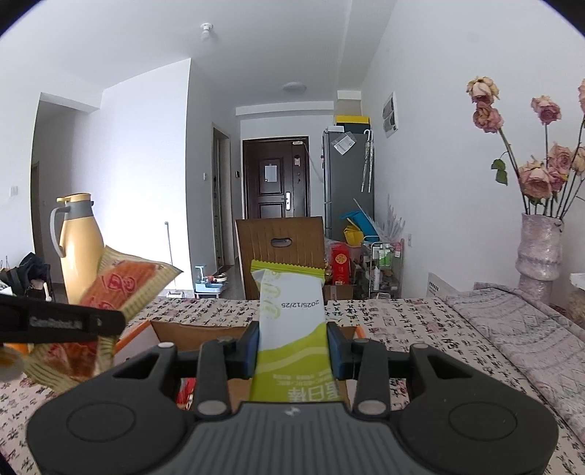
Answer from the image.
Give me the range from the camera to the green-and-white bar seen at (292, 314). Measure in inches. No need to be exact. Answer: The z-distance from the camera to the green-and-white bar seen at (292, 314) is 5 in.
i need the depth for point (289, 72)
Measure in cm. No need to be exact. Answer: The estimated depth of point (289, 72) from the camera is 286 cm.
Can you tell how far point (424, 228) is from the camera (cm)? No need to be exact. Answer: The camera sees point (424, 228) at a depth of 153 cm.
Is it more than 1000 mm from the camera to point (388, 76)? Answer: Yep
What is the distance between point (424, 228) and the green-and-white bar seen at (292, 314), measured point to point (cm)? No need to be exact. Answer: In the real scene, point (424, 228) and the green-and-white bar seen at (292, 314) are separated by 163 cm, point to point.
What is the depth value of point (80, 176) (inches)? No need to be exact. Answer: Point (80, 176) sits 101 in from the camera.
